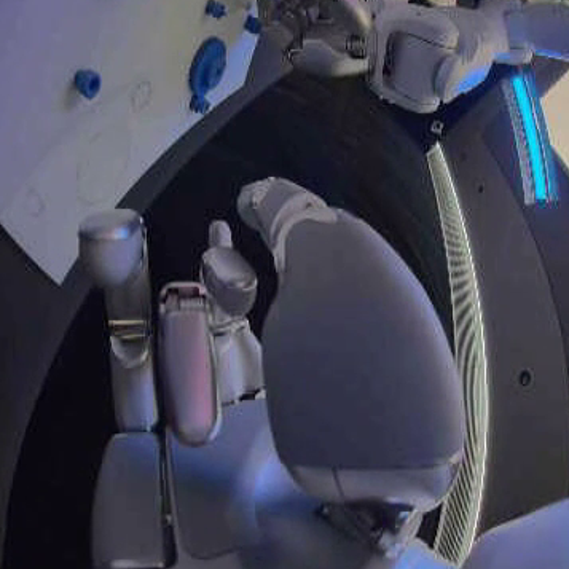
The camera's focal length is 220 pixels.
Which object lies further away from the lens, the surface at (x=219, y=91) or the surface at (x=126, y=104)?
The surface at (x=219, y=91)
Checking: how far is the surface at (x=110, y=109) from my camera right now?
11.4 cm
Depth to the surface at (x=109, y=182), please.
16.0 cm
Depth reading at the surface at (x=112, y=201)?
18.0 cm
